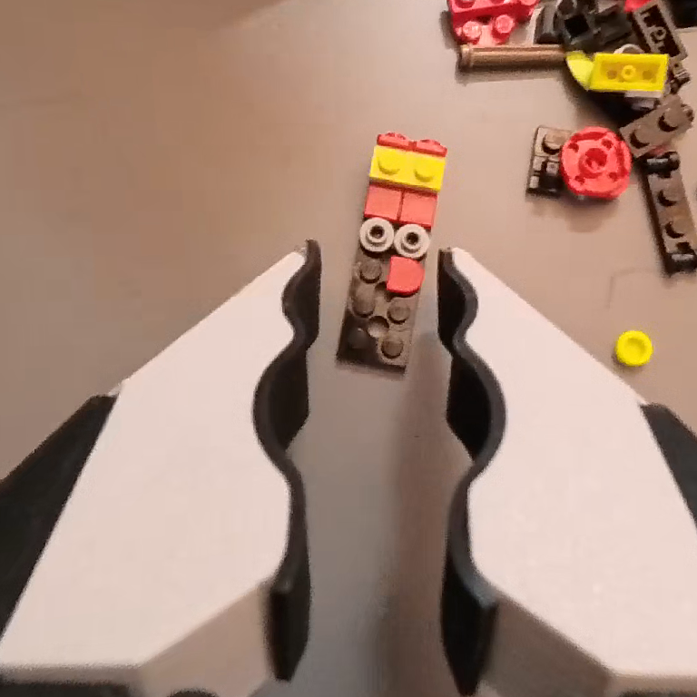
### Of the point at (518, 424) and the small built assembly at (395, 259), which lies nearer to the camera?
The point at (518, 424)

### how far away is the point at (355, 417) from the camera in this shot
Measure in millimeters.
About 166 mm

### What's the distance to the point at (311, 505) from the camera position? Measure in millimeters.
About 163 mm

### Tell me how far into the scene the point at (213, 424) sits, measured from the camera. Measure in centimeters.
About 9.1 cm

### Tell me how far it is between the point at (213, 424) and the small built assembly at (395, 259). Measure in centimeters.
About 8.4 cm

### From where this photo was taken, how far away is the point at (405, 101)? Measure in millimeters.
About 176 mm

